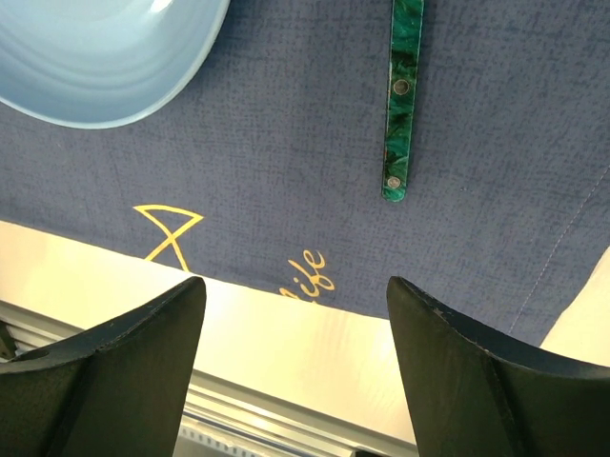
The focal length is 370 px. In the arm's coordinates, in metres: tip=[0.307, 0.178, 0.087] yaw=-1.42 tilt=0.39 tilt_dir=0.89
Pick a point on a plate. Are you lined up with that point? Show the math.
Plate: at (88, 64)
Going straight down, the gripper lands at: (331, 201)
Offset right in the picture ≈ -0.129 m
Offset up in the picture ≈ 0.065 m
Picture right, in the arm's axes = (cos(yaw), sin(yaw)) = (cos(-1.42), sin(-1.42)) = (0.150, -0.989)
Picture up, in the arm's axes = (-sin(yaw), cos(yaw)) = (0.989, 0.150)
Move = offset right × picture right + offset up × picture up = -0.129 × (0.150, -0.989) + 0.065 × (0.989, 0.150) = (0.045, 0.137) m
Goal = tip + move = (0.307, 0.178) + (0.045, 0.137) = (0.352, 0.315) m
Distance to move = √(0.045² + 0.137²) = 0.144 m
Lined up (within 0.02 m)? 0.144 ≥ 0.02, so no
